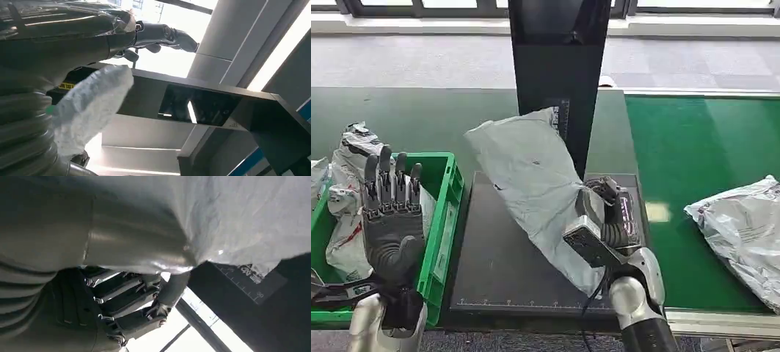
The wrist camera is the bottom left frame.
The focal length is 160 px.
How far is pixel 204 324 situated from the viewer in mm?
2492

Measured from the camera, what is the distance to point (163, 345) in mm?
2650

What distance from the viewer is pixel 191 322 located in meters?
2.546

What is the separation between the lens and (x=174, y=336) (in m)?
2.631

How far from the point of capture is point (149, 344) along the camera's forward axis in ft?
8.939

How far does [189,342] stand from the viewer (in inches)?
99.68
